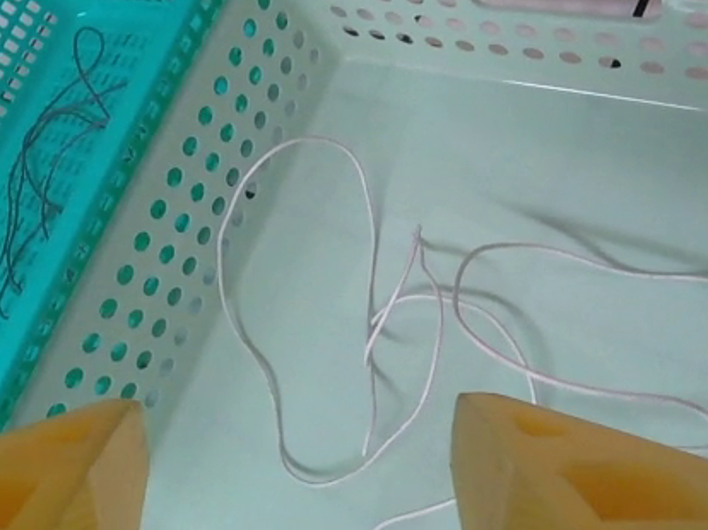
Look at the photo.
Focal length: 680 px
Input: Is a left pan the correct fix for the light green basket at [657, 142] being off-centre?
a. yes
b. no
Output: b
Input: Suppose a half-photo thumbnail must exclude the part of the light green basket at [657, 142]. Which half, left or right, should it show?
a. right
b. left
Output: b
